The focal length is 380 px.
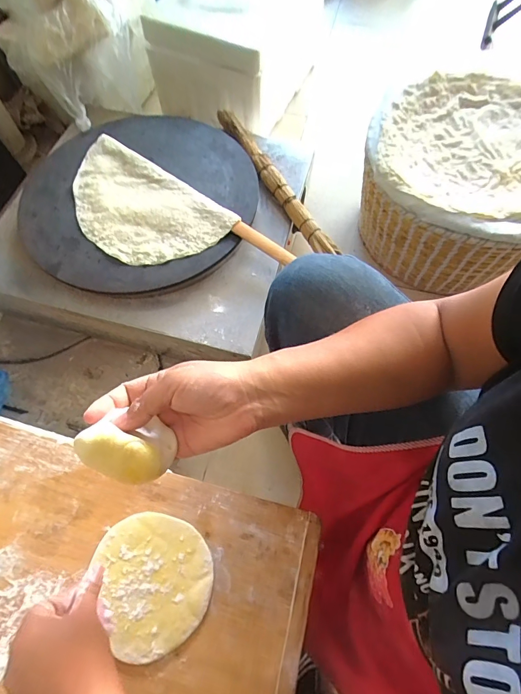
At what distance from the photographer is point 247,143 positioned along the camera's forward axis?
916 millimetres

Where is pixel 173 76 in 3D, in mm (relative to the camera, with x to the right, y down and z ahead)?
(-258, -807, 1085)

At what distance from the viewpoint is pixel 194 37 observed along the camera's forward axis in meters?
0.917

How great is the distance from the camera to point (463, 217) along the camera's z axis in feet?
2.285

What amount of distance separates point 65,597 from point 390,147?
89.4 centimetres

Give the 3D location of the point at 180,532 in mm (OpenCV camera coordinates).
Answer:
(-98, 226, 467)

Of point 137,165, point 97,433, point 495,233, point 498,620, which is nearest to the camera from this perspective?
point 498,620

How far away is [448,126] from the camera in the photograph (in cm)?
78.4

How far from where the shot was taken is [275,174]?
0.857 metres

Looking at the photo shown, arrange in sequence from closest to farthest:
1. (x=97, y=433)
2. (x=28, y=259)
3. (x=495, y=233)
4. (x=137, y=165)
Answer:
(x=97, y=433)
(x=495, y=233)
(x=28, y=259)
(x=137, y=165)

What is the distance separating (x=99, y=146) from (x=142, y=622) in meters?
0.942

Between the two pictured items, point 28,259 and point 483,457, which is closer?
point 483,457

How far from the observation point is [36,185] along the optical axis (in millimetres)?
846

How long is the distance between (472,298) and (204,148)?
784mm

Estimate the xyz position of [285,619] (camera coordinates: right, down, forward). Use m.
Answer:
(0.029, 0.309, 0.440)

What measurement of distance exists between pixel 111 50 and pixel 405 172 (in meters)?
0.882

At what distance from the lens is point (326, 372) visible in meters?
0.328

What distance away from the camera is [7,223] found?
2.693 ft

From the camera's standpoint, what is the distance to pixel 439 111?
0.811m

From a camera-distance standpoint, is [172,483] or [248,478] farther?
[248,478]

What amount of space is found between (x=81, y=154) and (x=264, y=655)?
103.0 centimetres

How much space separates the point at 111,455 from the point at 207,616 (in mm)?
271

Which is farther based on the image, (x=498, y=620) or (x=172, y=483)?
(x=172, y=483)
